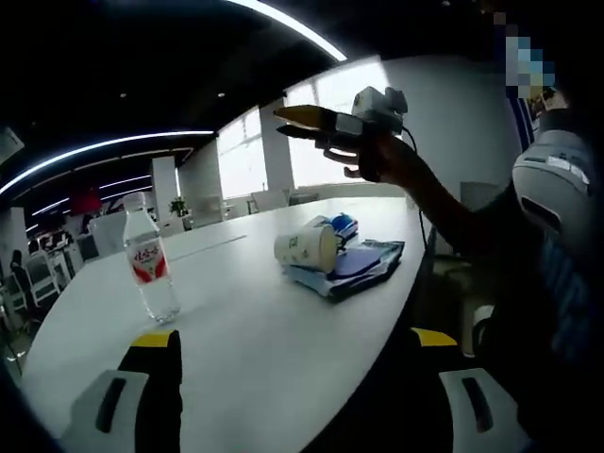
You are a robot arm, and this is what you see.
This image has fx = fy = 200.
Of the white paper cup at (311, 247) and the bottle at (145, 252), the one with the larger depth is the white paper cup.
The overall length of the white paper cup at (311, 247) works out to 10.2 cm.
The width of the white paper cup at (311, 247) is 6.0 cm.
